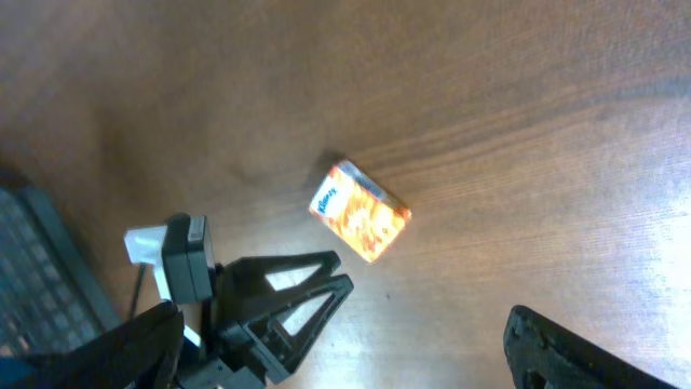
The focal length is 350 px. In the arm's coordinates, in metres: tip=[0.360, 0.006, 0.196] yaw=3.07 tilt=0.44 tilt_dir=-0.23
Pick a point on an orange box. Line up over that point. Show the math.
Orange box: at (363, 214)
Going straight down, the gripper lands at: (457, 154)
Error right in the picture ~ -0.065 m
Error up in the picture ~ -0.053 m
Picture right, in the arm's axes = (cos(yaw), sin(yaw)) = (cos(3.07), sin(3.07)) = (-0.997, 0.072)
Picture up, in the arm's axes = (-sin(yaw), cos(yaw)) = (-0.072, -0.997)
Move = error right * picture right + error up * picture up = -0.065 * (-0.997, 0.072) + (-0.053) * (-0.072, -0.997) = (0.069, 0.048) m
Goal = tip + move = (0.360, 0.006) + (0.069, 0.048) = (0.429, 0.054) m
Length of the move = sqrt(0.069**2 + 0.048**2) = 0.084 m
Already lined up (within 0.02 m)? 0.084 >= 0.02, so no
